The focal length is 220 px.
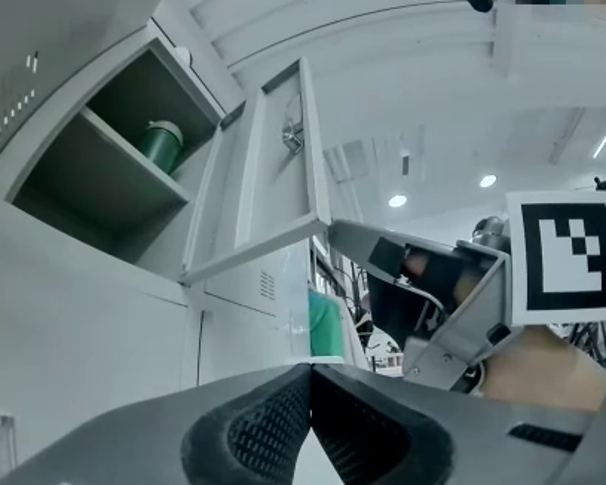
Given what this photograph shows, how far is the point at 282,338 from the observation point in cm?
56.5

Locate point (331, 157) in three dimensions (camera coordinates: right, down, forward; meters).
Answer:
(0.572, -1.703, 4.333)

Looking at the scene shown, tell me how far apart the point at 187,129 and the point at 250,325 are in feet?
1.63

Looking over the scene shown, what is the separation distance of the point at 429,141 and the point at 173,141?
4.93 m

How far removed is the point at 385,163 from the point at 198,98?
16.009ft

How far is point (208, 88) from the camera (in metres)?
1.19

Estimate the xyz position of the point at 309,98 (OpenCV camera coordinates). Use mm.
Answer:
(9, -219, 309)

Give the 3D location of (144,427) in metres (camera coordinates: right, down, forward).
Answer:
(-0.047, 0.054, 0.046)

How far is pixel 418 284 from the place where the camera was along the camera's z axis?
12.3cm

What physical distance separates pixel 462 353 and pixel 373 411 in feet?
0.20

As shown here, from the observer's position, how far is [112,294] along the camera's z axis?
0.21 meters

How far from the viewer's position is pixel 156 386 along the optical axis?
22.1cm

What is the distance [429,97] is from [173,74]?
1732mm

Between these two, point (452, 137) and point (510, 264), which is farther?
point (452, 137)

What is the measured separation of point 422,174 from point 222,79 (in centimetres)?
483.7

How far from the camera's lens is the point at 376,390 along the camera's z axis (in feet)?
0.24

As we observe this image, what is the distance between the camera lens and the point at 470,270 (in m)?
0.10

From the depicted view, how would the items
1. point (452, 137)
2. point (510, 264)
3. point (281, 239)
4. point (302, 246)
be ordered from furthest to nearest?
point (452, 137) → point (302, 246) → point (281, 239) → point (510, 264)

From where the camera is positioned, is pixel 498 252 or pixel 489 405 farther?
pixel 498 252

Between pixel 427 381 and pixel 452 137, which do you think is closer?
pixel 427 381

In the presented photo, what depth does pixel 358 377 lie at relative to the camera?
0.288 ft

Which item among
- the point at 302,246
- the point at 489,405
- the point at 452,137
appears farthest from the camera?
the point at 452,137

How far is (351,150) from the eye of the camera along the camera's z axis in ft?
14.38
